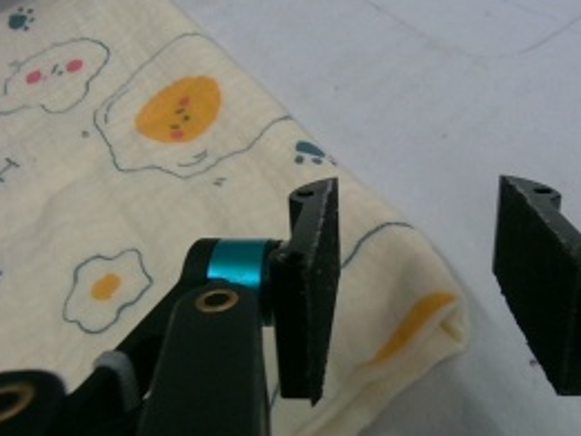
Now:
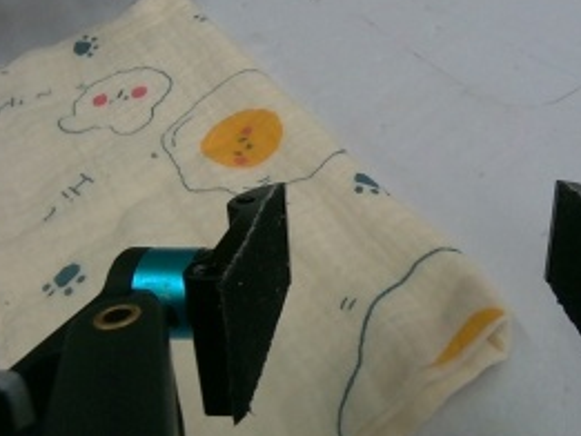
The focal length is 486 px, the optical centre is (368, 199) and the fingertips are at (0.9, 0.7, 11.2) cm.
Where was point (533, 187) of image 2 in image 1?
[501, 147]
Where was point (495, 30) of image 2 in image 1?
out of view
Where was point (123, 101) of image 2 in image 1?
[57, 76]
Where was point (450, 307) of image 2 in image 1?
[396, 292]
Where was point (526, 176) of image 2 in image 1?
[494, 135]
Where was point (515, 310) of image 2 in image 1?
[475, 291]
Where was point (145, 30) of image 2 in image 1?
out of view
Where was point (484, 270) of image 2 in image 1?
[439, 246]
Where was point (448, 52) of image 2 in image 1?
[412, 1]
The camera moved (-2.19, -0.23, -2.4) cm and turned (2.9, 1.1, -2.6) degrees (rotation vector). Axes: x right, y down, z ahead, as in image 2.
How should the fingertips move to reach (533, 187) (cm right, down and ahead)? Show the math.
Same point in image 1: (501, 147)
Lens distortion: small
Without the rotation = (501, 147) rotated by (-2.9, -1.1, 2.6) degrees = (492, 178)
Parallax in x = 492 - 533 = -41 px
Pixels from centre = 492 - 368 = 124 px
Depth = (focal length × move right - pixels from centre × move ahead) / parallax = (486 × (-2.19) - 124 × (-2.4)) / (-41) = (-1064.34 - (-297.6)) / (-41) = -766.74 / (-41) = 18.7 cm
Right of the camera = (x - centre x) × depth / focal length = (533 - 368) × 18.7 / 486 = 6.3 cm
Down from the camera = (y - centre y) × depth / focal length = (187 - 199) × 18.7 / 486 = -0.5 cm
Offset = (right, down, depth) - fingertips = (6.3, -0.5, 18.7) - (0.9, 0.7, 11.2) = (5.4, -1.2, 7.5) cm
Between the fingers? no
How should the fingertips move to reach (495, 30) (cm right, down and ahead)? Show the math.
Same point in image 1: out of view, so can't triangulate
Estimated depth ≈ 24.5 cm
Right of the camera = (x - centre x) × depth / focal length = (495 - 368) × 24.5 / 486 = 6.4 cm
Down from the camera = (y - centre y) × depth / focal length = (30 - 199) × 24.5 / 486 = -8.5 cm
Offset = (right, down, depth) - fingertips = (6.4, -8.5, 24.5) - (0.9, 0.7, 11.2) = (5.5, -9.2, 13.3) cm
Between the fingers? no
